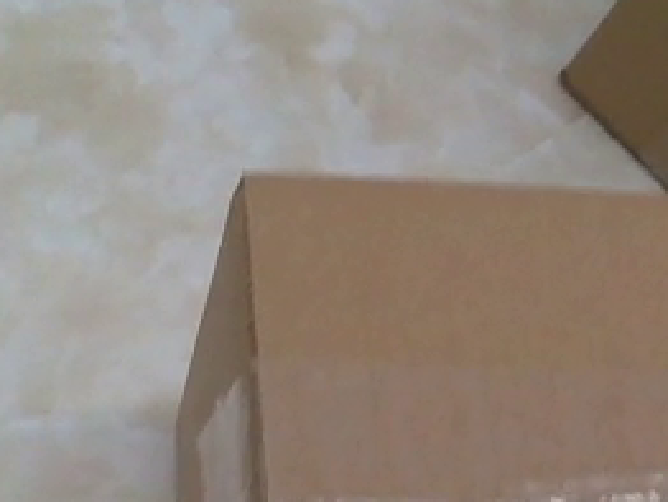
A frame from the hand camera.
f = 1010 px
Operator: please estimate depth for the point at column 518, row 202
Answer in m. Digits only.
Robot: 0.201
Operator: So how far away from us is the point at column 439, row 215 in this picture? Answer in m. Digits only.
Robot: 0.195
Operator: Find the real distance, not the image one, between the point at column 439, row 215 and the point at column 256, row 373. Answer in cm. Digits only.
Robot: 4.9
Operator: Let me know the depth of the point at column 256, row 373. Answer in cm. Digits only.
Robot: 17.3
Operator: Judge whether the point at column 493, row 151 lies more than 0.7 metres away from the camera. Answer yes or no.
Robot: no
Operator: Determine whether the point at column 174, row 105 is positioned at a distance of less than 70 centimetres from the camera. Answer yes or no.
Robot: yes
